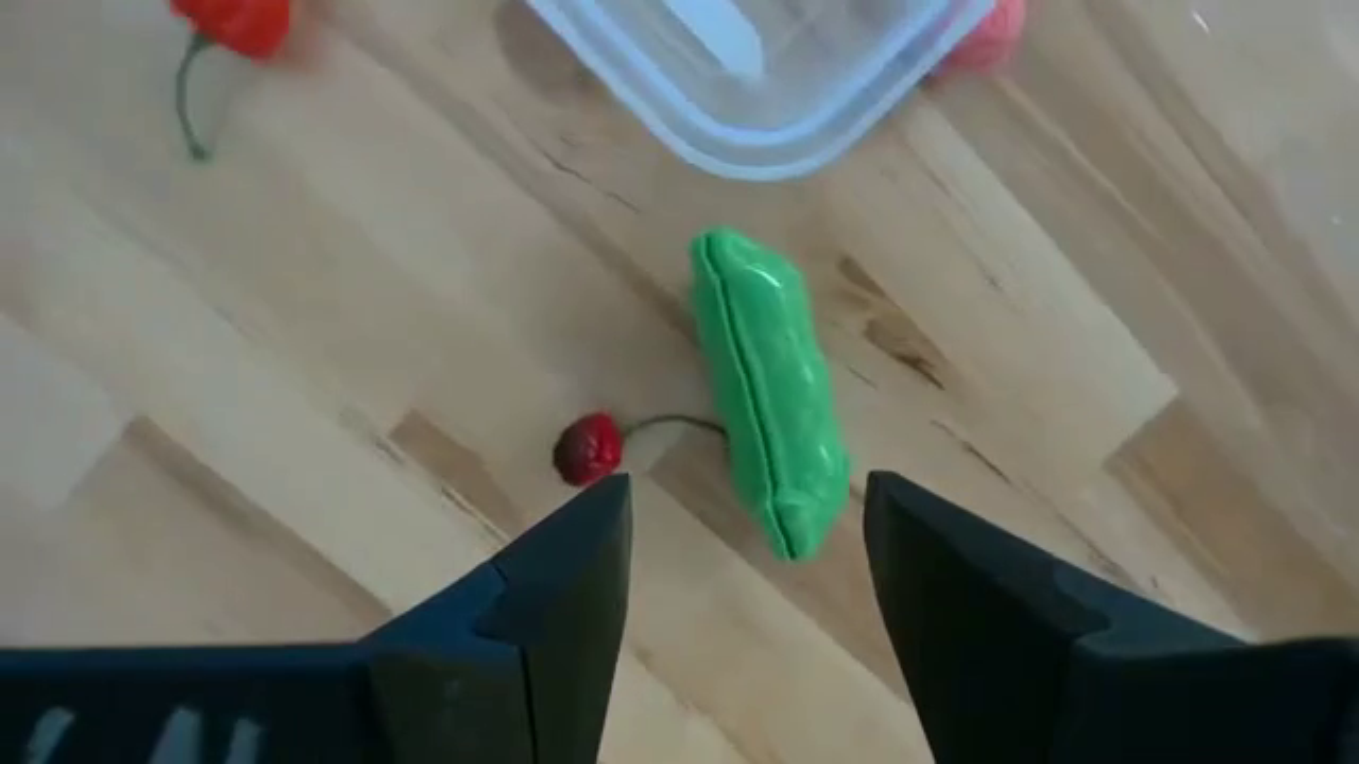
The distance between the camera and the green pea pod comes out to 17.8 cm.
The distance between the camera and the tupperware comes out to 18.6 cm.
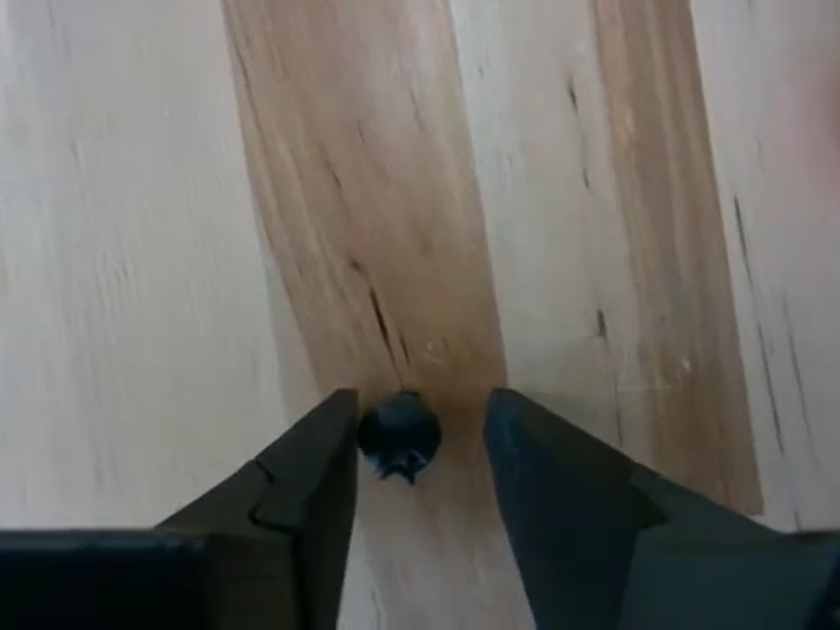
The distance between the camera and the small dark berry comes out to 10.3 cm.
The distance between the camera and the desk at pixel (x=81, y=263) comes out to 11.1 cm.
